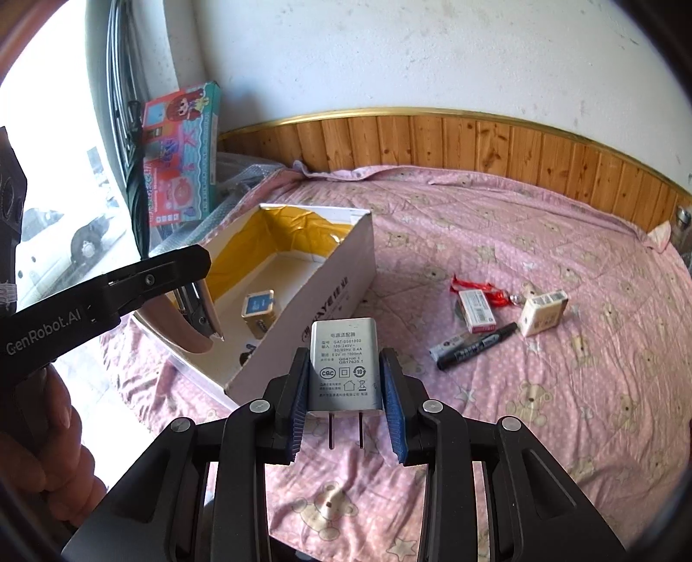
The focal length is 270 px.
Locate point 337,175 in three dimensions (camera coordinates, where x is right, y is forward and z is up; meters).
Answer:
(-0.017, 0.780, 0.347)

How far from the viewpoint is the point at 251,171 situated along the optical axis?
73.4 centimetres

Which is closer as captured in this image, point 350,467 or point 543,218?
point 350,467

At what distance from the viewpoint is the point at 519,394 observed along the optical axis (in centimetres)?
25.0

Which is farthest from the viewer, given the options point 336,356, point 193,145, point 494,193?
point 193,145

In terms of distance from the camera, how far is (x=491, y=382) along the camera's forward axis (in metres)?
0.274

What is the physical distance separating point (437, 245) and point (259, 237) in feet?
1.116

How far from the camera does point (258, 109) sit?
74.7cm

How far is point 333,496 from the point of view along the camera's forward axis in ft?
0.669

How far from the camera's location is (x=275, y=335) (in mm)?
235

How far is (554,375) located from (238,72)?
3.796 feet

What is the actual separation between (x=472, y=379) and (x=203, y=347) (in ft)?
0.950

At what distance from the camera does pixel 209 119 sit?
65.0 cm

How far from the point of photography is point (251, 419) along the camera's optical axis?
0.069 metres

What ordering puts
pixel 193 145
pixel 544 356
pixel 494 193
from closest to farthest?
pixel 544 356 < pixel 494 193 < pixel 193 145

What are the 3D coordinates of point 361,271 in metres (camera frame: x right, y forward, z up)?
(0.027, 0.381, 0.022)

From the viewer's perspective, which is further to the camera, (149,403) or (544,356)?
(149,403)

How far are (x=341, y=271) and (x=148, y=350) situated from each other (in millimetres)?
386

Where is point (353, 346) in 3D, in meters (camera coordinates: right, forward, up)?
(0.005, 0.110, -0.025)

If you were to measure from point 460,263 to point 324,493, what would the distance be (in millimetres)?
408

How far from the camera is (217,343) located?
0.383 metres

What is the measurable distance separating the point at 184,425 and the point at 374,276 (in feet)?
1.314

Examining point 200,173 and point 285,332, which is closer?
point 285,332
